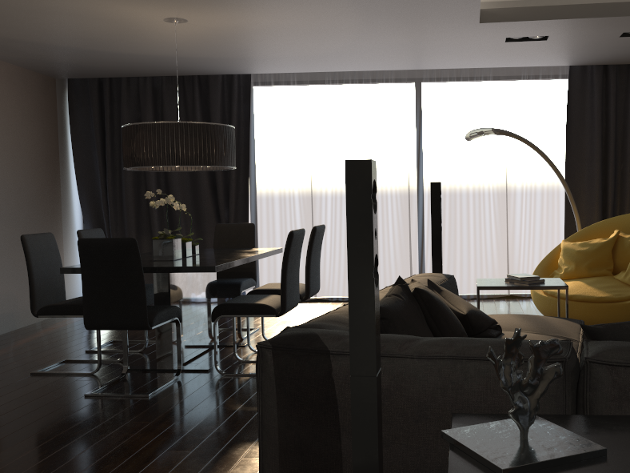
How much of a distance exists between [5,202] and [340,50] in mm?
3399

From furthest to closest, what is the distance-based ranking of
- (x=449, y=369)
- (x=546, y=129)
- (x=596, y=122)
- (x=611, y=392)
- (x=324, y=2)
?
(x=546, y=129) > (x=596, y=122) > (x=324, y=2) > (x=449, y=369) > (x=611, y=392)

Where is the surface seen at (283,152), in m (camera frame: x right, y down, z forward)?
(-0.35, -0.94, 7.97)

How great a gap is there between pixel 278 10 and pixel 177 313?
7.26ft

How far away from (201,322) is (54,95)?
3635 millimetres

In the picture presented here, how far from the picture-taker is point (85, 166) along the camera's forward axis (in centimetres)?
816

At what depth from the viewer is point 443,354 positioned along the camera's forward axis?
7.25 feet

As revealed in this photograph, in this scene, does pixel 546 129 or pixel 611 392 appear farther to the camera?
pixel 546 129

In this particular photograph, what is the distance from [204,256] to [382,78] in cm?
350

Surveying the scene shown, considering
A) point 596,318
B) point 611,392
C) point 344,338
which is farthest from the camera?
point 596,318

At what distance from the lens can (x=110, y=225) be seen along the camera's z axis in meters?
8.00

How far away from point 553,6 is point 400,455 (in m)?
4.17

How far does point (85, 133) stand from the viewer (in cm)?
814

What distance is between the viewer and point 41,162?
749cm

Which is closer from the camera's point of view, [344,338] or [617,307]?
[344,338]

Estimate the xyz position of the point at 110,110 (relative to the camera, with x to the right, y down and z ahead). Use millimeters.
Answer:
(-2219, -1385, 7997)

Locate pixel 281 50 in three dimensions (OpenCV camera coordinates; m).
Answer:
(-0.29, -1.66, 6.33)

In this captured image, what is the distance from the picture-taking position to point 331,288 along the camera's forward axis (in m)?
8.00

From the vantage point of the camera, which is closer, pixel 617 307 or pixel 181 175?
pixel 617 307

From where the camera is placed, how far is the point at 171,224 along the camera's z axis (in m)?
8.01

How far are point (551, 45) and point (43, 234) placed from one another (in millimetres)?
4460

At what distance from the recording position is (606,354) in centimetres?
202

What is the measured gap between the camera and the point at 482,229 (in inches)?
305
